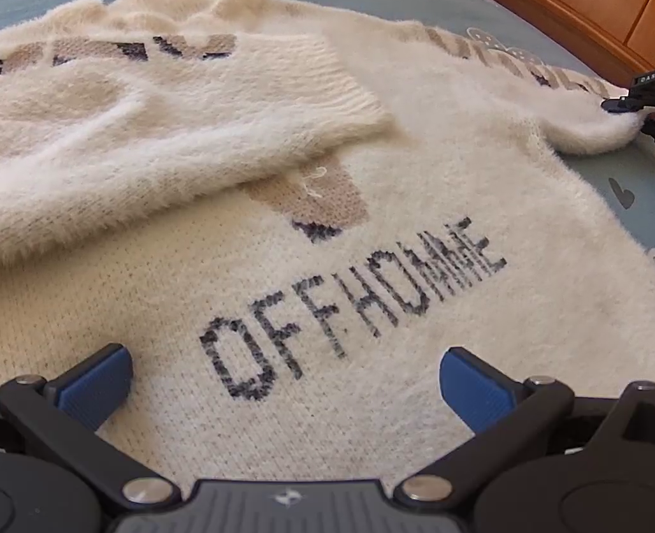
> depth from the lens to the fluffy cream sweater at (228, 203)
19.2 cm
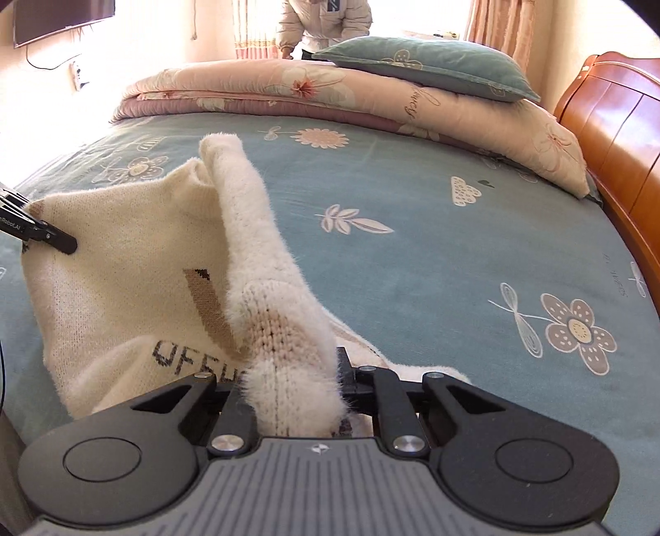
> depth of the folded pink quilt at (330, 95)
76.8 cm
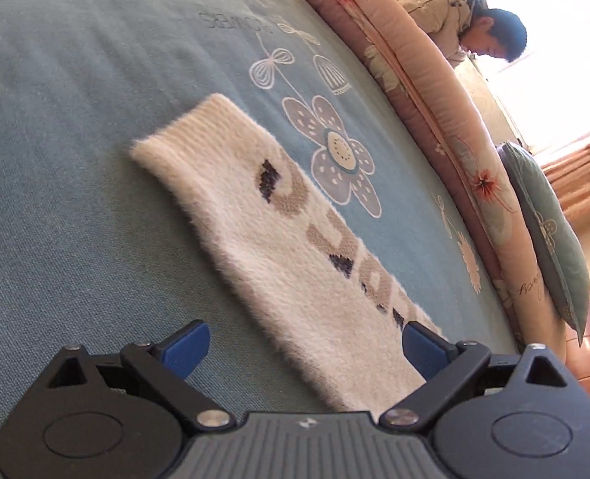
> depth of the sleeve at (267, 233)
21.0 cm
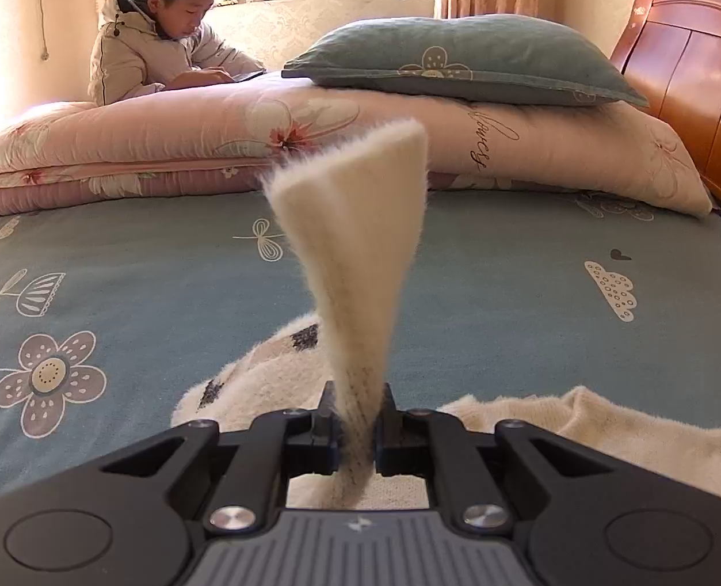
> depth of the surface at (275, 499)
6.9 cm
